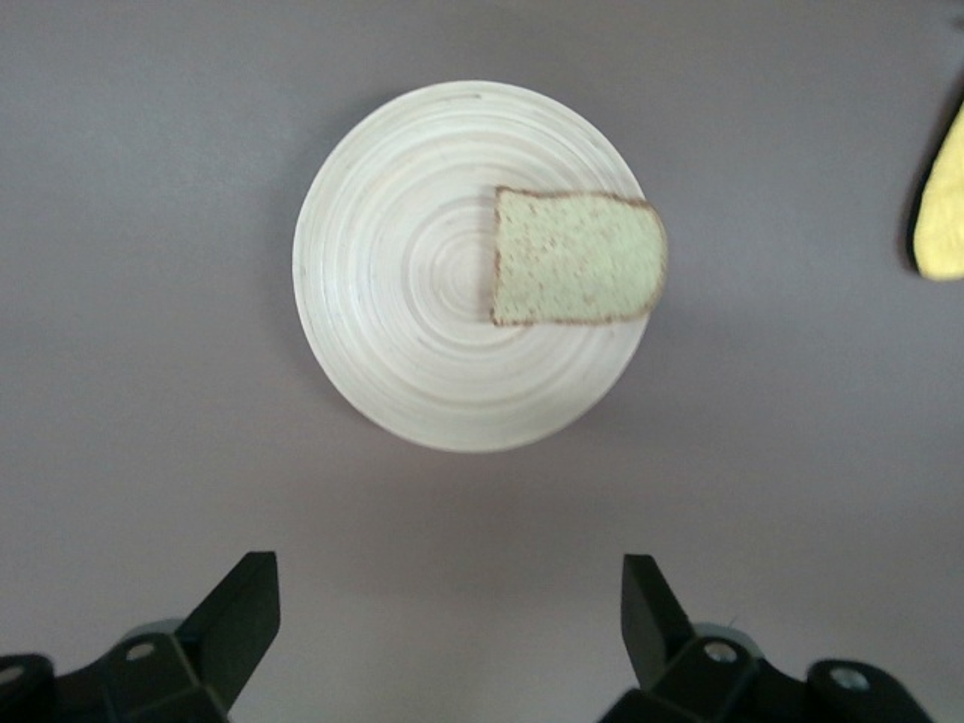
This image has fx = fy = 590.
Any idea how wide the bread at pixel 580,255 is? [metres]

Something like 0.141 m.

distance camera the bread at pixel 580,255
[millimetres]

486 mm, roughly.

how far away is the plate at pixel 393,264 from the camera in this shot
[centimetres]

Depth: 49.5 cm.

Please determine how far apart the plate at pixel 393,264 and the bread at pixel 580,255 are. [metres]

Estimated: 0.157 m.

